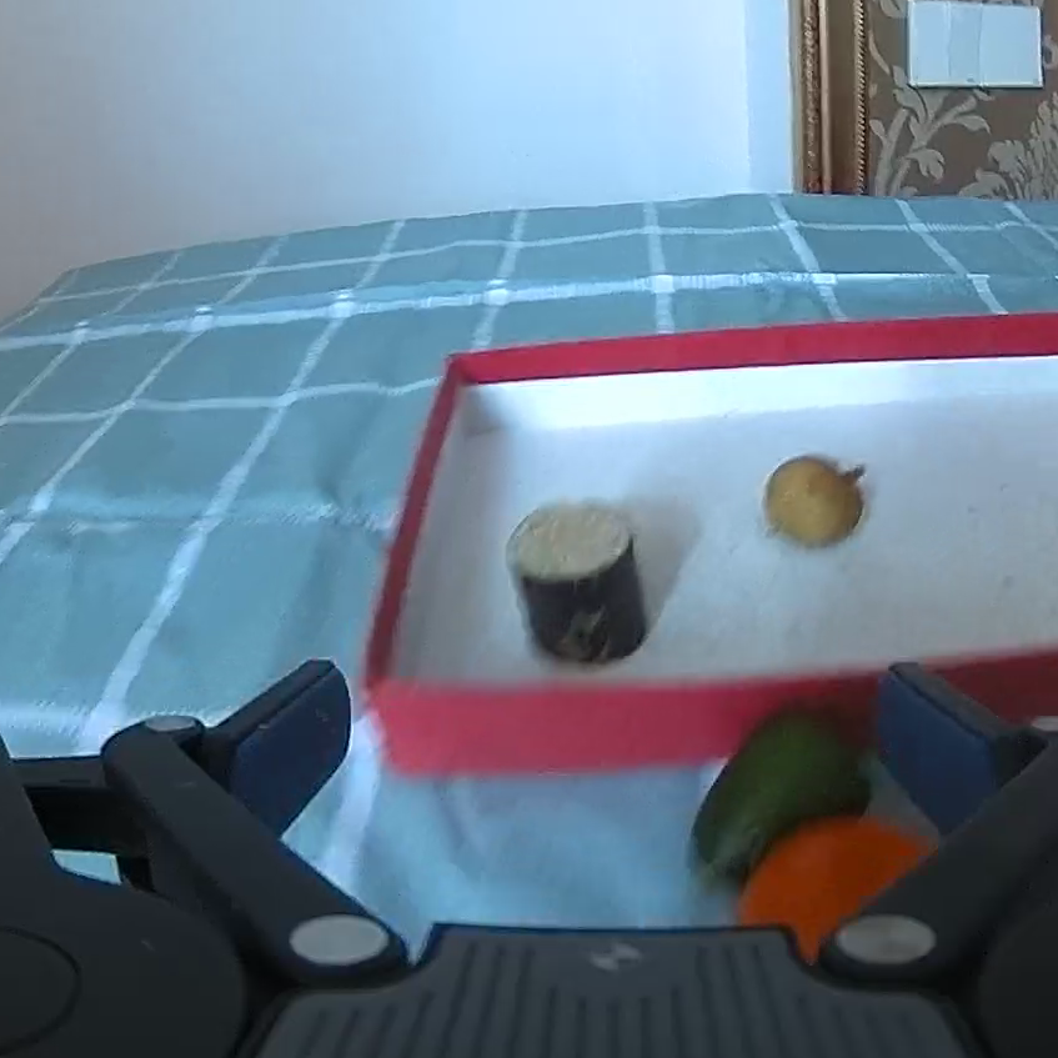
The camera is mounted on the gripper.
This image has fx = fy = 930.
If someone wrongly assumed the small brown fruit @ (815, 505) and the green fruit @ (795, 770) were equally far from the camera, would they underestimate or overestimate how big the green fruit @ (795, 770) is compared with the small brown fruit @ (815, 505)?
Answer:
overestimate
If the picture were flipped upside down, would the small brown fruit @ (815, 505) be above the green fruit @ (795, 770)?
Answer:
no
If a printed copy of the photo were rotated by 180 degrees once, where would the green fruit @ (795, 770) be, right or left?
Answer:
left
Could the gripper sweep through the whole right half of the photo and hit the green fruit @ (795, 770)?
Answer:
yes
